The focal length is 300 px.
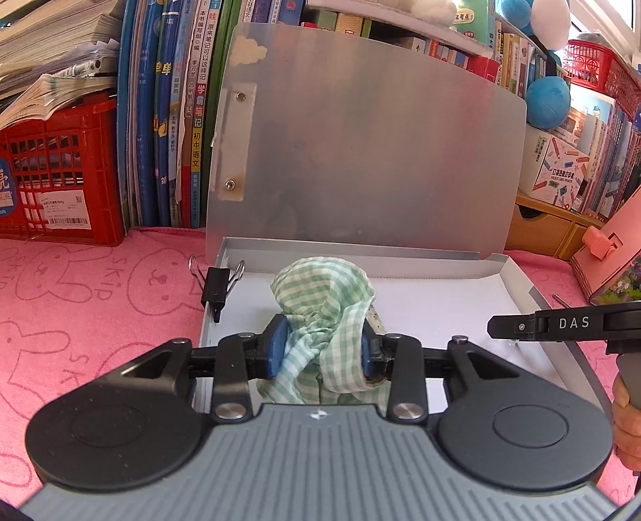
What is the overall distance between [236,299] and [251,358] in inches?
4.78

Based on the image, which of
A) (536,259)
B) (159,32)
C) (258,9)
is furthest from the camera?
(536,259)

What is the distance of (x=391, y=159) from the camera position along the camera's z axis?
0.848 ft

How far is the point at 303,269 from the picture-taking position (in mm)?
150

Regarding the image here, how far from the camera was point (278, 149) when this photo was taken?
0.237 m

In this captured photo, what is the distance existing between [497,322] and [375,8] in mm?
295

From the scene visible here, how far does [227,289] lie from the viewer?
184 millimetres

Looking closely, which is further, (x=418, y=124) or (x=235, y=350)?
(x=418, y=124)

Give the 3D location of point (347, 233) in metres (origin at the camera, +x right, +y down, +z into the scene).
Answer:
(0.025, -0.017, 0.274)

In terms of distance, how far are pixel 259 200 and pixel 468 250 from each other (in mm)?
222

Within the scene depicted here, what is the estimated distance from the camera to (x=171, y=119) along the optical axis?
215 millimetres

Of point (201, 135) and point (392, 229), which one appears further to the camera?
point (392, 229)

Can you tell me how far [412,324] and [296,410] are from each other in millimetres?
189

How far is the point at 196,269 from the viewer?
0.239 metres

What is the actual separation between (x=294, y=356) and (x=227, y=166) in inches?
6.77

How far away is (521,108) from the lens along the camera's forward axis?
25.2cm

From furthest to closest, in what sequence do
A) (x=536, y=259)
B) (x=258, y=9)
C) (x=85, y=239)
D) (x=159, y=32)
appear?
(x=536, y=259) → (x=85, y=239) → (x=258, y=9) → (x=159, y=32)

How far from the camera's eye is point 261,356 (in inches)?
3.86

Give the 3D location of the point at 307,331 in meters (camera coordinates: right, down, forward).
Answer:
(-0.006, 0.036, 0.133)

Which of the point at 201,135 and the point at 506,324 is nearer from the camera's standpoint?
the point at 506,324

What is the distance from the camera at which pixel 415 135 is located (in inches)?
10.00

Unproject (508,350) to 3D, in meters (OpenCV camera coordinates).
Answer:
(0.168, 0.088, 0.218)

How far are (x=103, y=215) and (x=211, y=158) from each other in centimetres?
12.1
